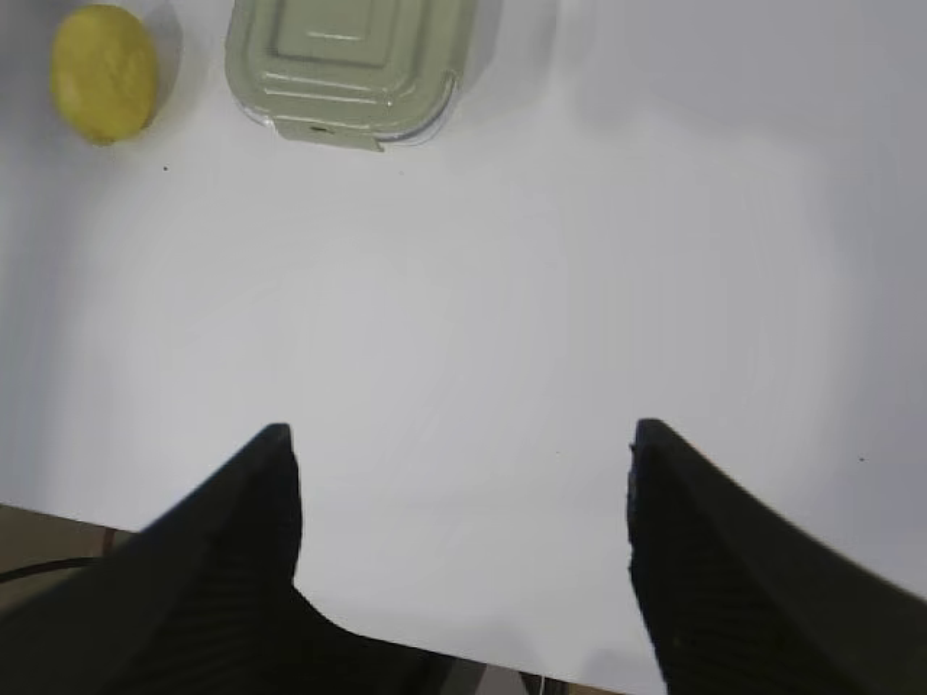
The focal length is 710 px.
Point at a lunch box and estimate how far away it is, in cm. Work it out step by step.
Position in the image: (349, 65)
Edges: (226, 76), (464, 76)
Size in pixels = 464 - 226 = 238 px
Physical size ~ 10.2 cm
Depth = focal length * physical size / size in pixels = 710 * 10.2 / 238 = 30.4 cm
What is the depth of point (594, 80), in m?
0.337
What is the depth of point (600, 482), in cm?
31.8
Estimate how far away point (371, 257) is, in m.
0.347
